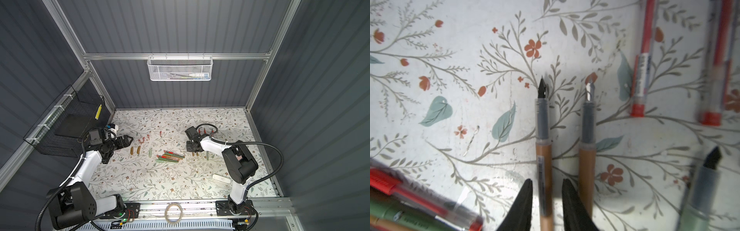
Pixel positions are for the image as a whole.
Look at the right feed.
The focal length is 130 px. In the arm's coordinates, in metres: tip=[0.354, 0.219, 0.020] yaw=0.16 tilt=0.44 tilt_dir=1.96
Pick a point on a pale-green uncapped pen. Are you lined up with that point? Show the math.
Pale-green uncapped pen: pixel (702, 192)
Spot straight below the gripper: (550, 187)
Error right in the picture: about 0.101 m
Error up in the picture: about 0.003 m
Picture right, in the arm's axes = (cos(yaw), sin(yaw)) = (cos(0.16), sin(0.16)) = (0.987, 0.159)
Picture up, in the arm's axes = (-sin(yaw), cos(yaw)) = (-0.159, 0.987)
Move = error right * picture right + error up * picture up = 0.101 * (0.987, 0.159) + 0.003 * (-0.159, 0.987) = (0.099, 0.019) m
Target = tip + move = (0.354, 0.219) + (0.099, 0.019) = (0.453, 0.238) m
Length of the move = sqrt(0.099^2 + 0.019^2) = 0.101 m
Lined up (within 0.02 m)? 0.101 >= 0.02, so no
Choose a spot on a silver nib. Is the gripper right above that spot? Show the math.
Silver nib: pixel (590, 92)
Spot straight below the gripper: (550, 187)
Error right in the picture: about 0.029 m
Error up in the picture: about 0.064 m
Picture right, in the arm's axes = (cos(yaw), sin(yaw)) = (cos(0.16), sin(0.16)) = (0.987, 0.159)
Picture up, in the arm's axes = (-sin(yaw), cos(yaw)) = (-0.159, 0.987)
Move = error right * picture right + error up * picture up = 0.029 * (0.987, 0.159) + 0.064 * (-0.159, 0.987) = (0.018, 0.068) m
Target = tip + move = (0.354, 0.219) + (0.018, 0.068) = (0.372, 0.287) m
Length of the move = sqrt(0.018^2 + 0.068^2) = 0.070 m
Lined up (within 0.02 m)? 0.070 >= 0.02, so no
